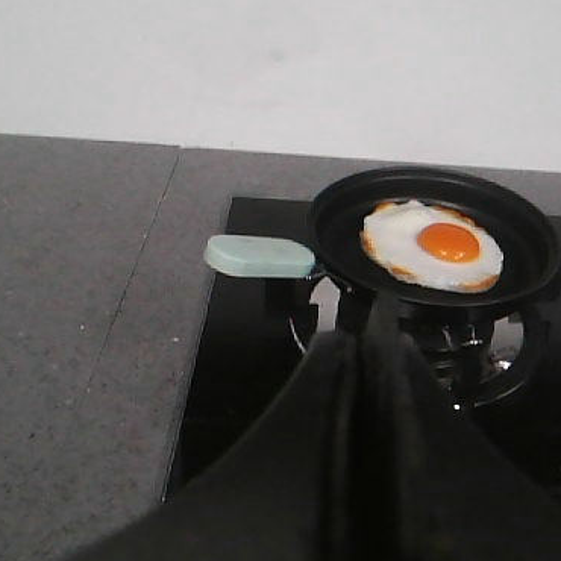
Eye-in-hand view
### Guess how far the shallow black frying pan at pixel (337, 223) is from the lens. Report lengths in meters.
~0.496 meters.

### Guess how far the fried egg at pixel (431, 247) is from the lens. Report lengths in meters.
~0.477 meters.

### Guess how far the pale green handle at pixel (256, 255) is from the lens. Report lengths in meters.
~0.391 meters.

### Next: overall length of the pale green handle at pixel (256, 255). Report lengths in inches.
~2.5 inches.

